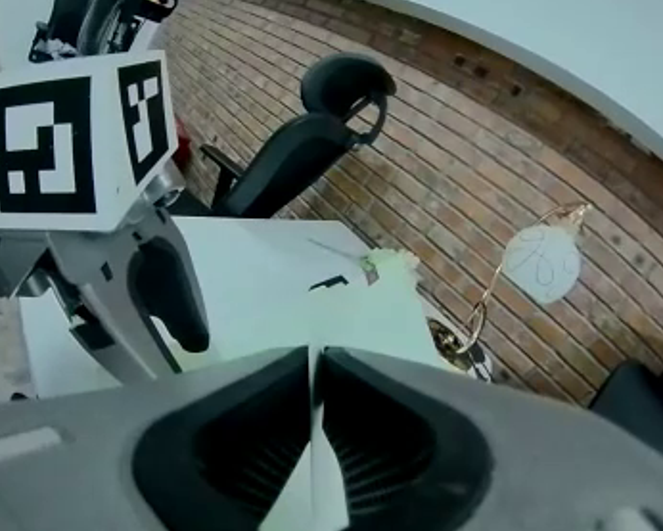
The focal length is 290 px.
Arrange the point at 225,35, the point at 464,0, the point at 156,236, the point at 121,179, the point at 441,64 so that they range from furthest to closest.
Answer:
the point at 225,35 > the point at 441,64 > the point at 464,0 > the point at 156,236 > the point at 121,179

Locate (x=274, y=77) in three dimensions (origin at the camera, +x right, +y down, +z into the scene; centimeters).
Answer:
(-23.7, -77.6, 104.2)

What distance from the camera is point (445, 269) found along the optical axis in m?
0.82

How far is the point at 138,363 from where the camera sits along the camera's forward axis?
138 millimetres

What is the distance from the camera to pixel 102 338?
0.13 metres

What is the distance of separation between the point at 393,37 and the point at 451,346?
0.94m

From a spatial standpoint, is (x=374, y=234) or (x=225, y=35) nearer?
(x=374, y=234)

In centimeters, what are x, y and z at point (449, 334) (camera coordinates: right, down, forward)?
(25.6, 15.6, 62.6)

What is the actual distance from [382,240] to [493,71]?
1.991 ft

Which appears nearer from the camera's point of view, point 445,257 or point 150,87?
point 150,87

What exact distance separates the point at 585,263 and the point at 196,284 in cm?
86.0

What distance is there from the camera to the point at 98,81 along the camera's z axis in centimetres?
7.3

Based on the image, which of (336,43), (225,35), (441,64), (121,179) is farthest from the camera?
(225,35)

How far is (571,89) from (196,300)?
861mm

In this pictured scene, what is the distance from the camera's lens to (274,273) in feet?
1.67

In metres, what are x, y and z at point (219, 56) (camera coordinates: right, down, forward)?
(-0.590, -1.068, 1.212)

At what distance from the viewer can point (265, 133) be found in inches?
43.07

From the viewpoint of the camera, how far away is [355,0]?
32.11 inches

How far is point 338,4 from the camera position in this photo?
2.795 feet

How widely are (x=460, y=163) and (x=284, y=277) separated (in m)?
0.59

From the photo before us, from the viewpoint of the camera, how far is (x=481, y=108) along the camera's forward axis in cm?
69.6

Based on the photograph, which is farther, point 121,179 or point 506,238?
point 506,238

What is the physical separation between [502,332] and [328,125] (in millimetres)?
708
